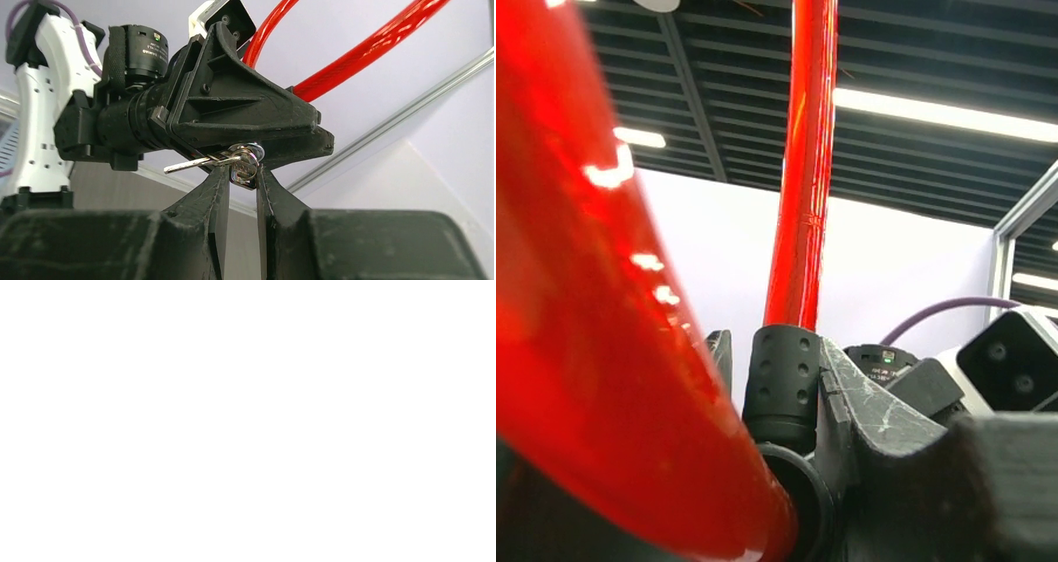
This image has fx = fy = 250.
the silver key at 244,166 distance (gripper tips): 7 mm
